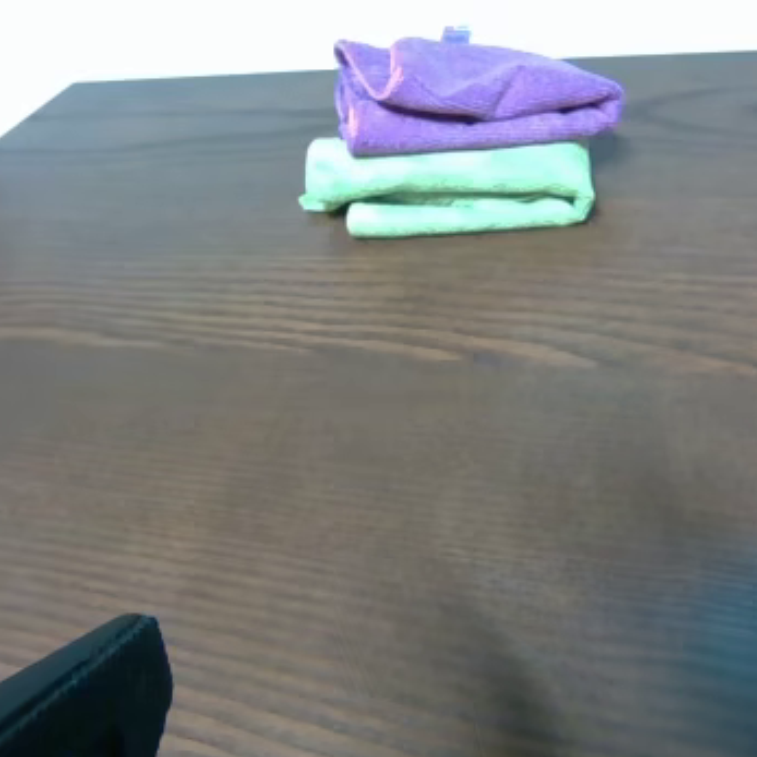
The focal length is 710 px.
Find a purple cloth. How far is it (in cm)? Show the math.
Position in the image: (433, 94)
Edge pixels: (337, 97), (622, 97)
Span in pixels = 622 - 337 = 285 px
Actual span ≈ 15.6 cm
Depth = focal length × actual span / span in pixels = 710 × 15.6 / 285 = 38.9 cm
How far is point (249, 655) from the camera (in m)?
0.241
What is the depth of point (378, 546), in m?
0.265
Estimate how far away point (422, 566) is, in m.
0.258
